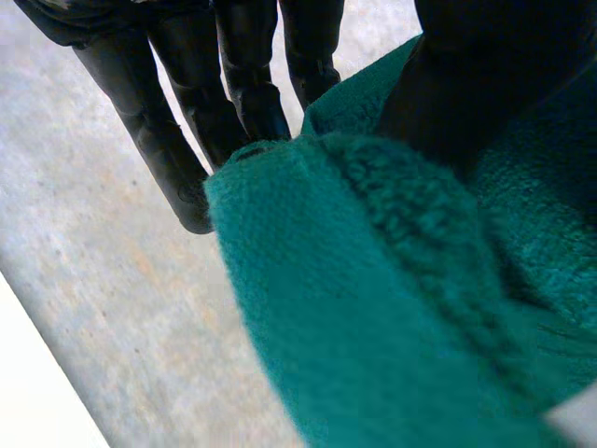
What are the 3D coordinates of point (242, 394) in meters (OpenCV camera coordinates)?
(-0.104, 0.310, 0.675)

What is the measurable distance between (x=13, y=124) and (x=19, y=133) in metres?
0.023

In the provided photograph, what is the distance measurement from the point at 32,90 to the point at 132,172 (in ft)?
0.881

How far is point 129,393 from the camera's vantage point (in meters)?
0.669

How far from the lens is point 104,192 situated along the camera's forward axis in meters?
0.718

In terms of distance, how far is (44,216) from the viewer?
70.5 centimetres

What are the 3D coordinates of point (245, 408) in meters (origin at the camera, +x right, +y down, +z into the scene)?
(-0.099, 0.334, 0.672)

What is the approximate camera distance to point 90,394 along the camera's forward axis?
66.5 centimetres

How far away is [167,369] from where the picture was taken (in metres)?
0.678

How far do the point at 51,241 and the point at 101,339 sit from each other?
212 mm

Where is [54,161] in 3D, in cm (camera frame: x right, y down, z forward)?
(-48.6, -13.1, 72.0)

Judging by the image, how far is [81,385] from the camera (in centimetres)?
66.6

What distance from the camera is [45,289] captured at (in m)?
0.686

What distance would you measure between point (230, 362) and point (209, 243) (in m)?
0.230

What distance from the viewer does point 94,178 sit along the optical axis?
72.0 centimetres

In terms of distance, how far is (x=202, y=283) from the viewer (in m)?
0.704

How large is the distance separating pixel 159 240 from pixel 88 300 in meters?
0.172

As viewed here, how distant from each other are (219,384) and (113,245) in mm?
333
